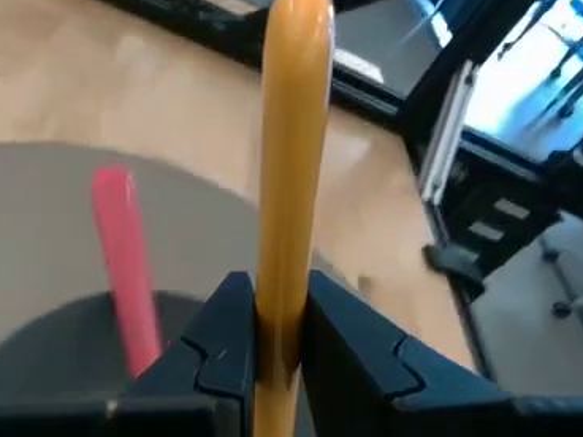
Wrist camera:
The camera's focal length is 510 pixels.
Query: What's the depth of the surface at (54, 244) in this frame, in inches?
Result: 11 inches
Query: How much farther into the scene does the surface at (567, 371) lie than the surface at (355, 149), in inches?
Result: 62 inches
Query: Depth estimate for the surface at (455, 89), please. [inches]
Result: 21 inches
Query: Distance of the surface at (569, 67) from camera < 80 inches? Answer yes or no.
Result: No
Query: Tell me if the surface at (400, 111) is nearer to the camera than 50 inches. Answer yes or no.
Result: Yes
